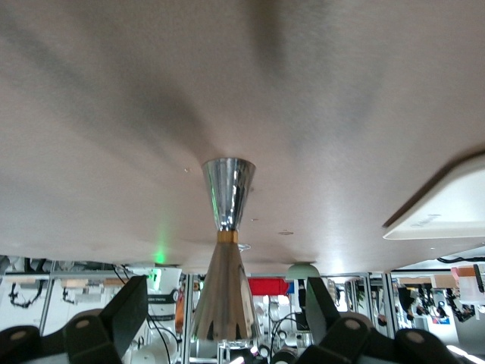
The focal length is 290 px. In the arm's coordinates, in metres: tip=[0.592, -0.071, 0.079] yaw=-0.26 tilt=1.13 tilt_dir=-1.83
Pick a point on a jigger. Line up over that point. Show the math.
Jigger: at (228, 251)
Where the gripper would land: (226, 296)
Gap right in the image ≈ 0.000 m
Gap up in the image ≈ -0.023 m, ignoring height (the point only appears above the landing spot because of the viewpoint)
Image right, in the arm's axes = (cos(yaw), sin(yaw)) = (cos(-0.26), sin(-0.26)) = (0.966, -0.257)
Image up, in the arm's axes = (-sin(yaw), cos(yaw)) = (0.257, 0.966)
Move = gap right * image right + gap up * image up = 0.000 * (0.966, -0.257) + (-0.023) * (0.257, 0.966) = (-0.006, -0.022) m
Goal = tip + move = (0.592, -0.071) + (-0.006, -0.022) = (0.586, -0.093) m
Length of the move = sqrt((-0.006)^2 + (-0.022)^2) = 0.023 m
Lined up before the move (within 0.02 m)? 0.023 >= 0.02, so no
